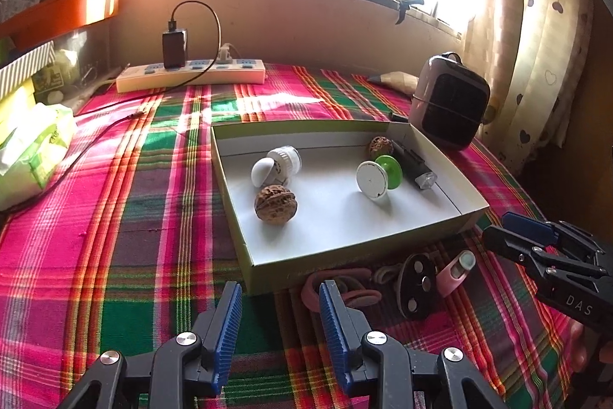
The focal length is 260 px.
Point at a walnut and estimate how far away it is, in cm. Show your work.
Position in the image: (275, 203)
Edges: (254, 204), (297, 204)
Span in pixels = 297 − 254 = 43 px
Actual span ≈ 3.0 cm
Depth = focal length × actual span / span in pixels = 260 × 3.0 / 43 = 18.1 cm
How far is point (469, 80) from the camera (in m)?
0.249
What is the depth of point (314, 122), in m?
0.243
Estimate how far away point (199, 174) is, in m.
0.223
